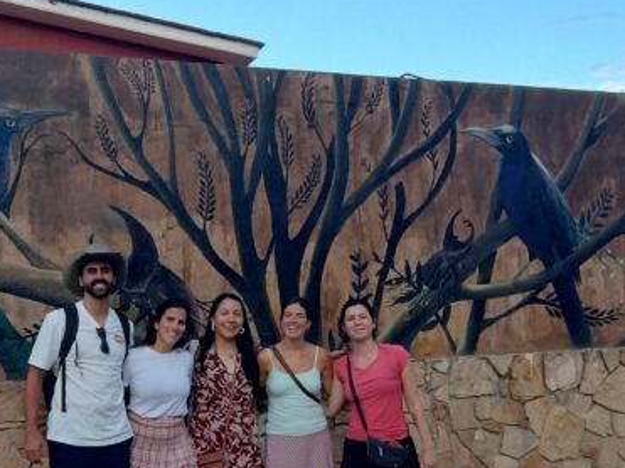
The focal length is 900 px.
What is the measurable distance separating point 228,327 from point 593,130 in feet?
10.3

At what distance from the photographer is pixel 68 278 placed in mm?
4588

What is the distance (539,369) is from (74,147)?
3.16 meters

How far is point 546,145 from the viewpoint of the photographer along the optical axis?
615 centimetres

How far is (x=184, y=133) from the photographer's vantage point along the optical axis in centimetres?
518

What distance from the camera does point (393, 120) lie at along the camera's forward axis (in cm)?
574

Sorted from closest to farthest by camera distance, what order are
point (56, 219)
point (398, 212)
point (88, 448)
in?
1. point (88, 448)
2. point (56, 219)
3. point (398, 212)

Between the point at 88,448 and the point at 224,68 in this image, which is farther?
the point at 224,68

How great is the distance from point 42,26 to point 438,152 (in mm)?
3790

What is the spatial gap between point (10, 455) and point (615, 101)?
450 centimetres

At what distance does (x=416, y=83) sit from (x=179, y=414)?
2717mm

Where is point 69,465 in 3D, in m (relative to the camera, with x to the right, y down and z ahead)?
(-1.11, 1.06, 3.98)

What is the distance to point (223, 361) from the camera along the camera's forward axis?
14.5ft

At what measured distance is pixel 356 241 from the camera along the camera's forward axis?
5.52 m

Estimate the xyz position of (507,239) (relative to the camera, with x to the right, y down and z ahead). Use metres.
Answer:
(1.21, 0.04, 5.96)

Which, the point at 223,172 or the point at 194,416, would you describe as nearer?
the point at 194,416

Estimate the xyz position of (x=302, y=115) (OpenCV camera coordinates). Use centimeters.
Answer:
(-8, -71, 551)

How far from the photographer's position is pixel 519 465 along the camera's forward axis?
18.7ft

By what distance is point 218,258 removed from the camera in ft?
16.9

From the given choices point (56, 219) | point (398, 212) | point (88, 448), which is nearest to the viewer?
point (88, 448)

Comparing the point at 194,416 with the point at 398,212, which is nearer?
the point at 194,416

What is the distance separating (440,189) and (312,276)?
1.03 metres

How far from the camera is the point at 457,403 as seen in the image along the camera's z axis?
18.4 feet
